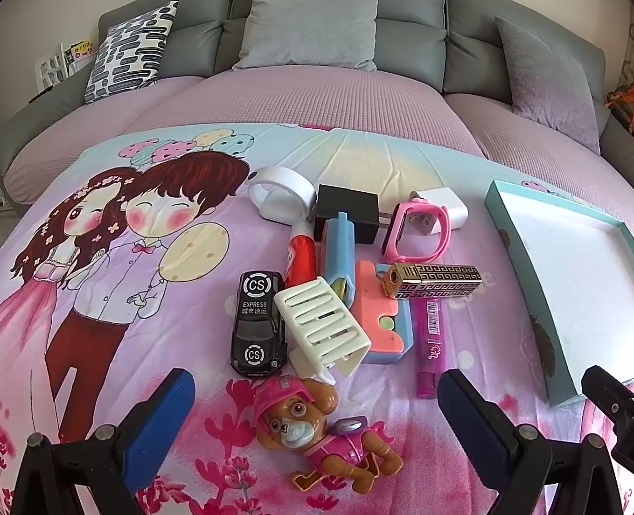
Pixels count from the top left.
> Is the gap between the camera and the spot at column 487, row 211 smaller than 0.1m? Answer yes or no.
no
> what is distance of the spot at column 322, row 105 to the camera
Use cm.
46.2cm.
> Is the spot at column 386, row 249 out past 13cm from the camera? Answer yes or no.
yes
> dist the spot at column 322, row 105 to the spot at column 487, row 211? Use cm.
roughly 33.7cm
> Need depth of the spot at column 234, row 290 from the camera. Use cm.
Around 20.2cm.
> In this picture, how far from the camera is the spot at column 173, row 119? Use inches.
The camera is 18.3in from the spot at column 173, row 119.
